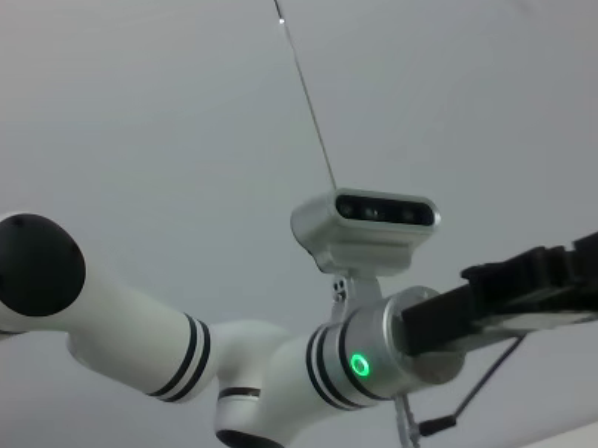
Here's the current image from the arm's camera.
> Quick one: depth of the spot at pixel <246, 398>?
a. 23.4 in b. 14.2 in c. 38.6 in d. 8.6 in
a
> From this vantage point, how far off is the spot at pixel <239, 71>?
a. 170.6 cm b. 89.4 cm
b
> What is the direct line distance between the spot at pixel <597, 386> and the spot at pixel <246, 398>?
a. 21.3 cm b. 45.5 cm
b
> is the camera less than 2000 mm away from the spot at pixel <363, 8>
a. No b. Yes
b
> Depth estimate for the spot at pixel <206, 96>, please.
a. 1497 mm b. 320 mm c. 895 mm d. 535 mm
c
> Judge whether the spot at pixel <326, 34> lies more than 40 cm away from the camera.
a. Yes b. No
a
